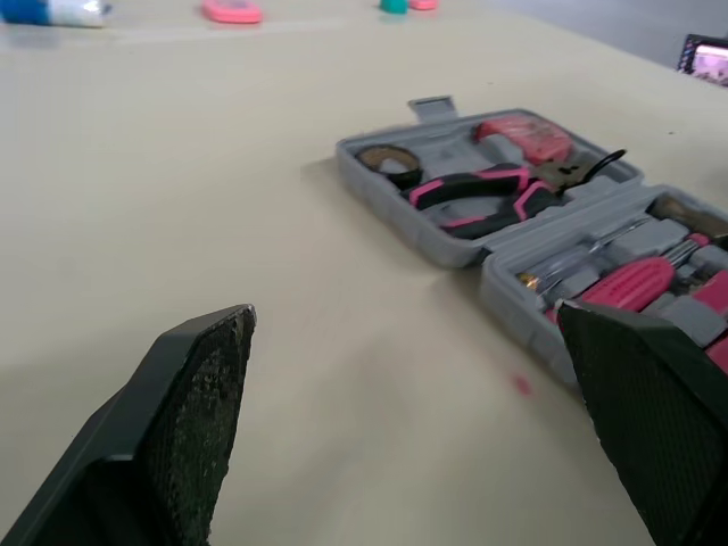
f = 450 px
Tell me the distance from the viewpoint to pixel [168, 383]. Maybe 63mm.
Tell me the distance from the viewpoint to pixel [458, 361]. Maybe 185mm.
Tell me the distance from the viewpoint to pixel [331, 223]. Maybe 244mm.
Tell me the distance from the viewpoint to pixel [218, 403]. Maybe 79mm.
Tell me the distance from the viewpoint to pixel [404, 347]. Maybe 187mm.
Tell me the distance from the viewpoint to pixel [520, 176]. Maybe 279mm.
